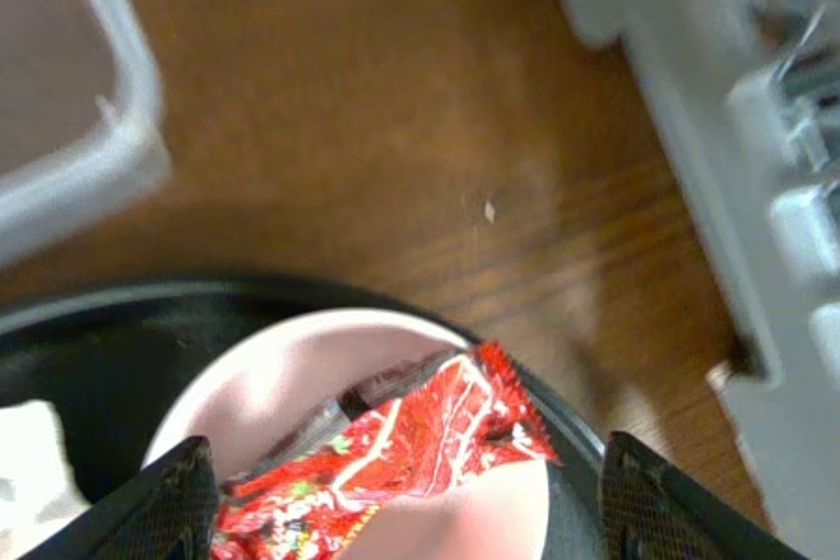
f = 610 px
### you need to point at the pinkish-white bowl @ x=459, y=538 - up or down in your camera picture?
down

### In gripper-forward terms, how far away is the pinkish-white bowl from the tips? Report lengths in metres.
0.074 m

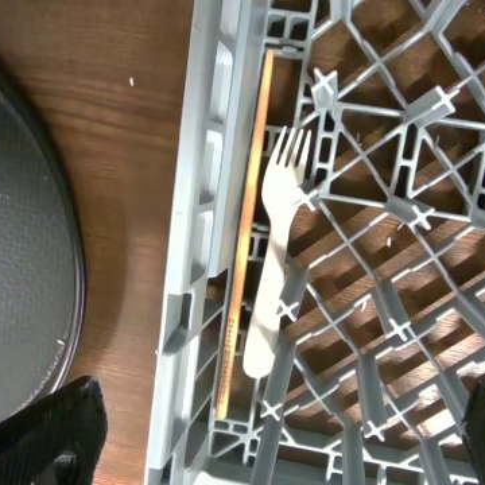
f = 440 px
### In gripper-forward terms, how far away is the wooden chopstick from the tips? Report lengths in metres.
0.185 m

